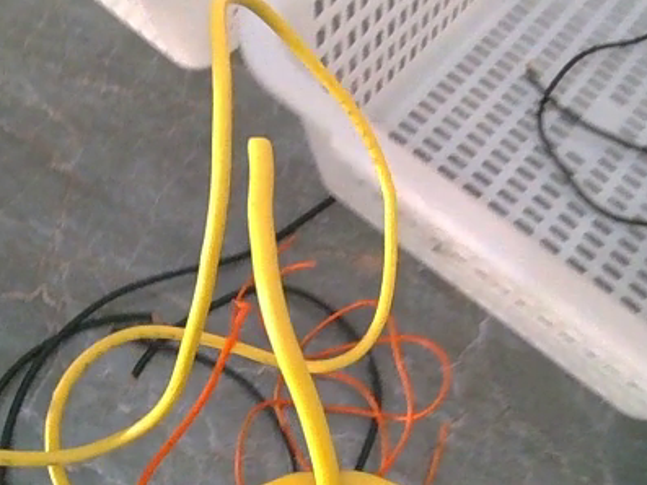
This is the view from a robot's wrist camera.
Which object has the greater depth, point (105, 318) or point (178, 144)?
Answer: point (178, 144)
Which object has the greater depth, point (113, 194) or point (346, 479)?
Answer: point (113, 194)
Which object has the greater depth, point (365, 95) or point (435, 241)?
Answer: point (365, 95)
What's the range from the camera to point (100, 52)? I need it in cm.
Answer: 34.9 cm
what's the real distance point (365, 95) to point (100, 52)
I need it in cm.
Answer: 14.8 cm
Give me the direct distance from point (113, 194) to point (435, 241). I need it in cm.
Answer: 15.9 cm
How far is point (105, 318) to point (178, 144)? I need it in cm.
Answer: 9.9 cm
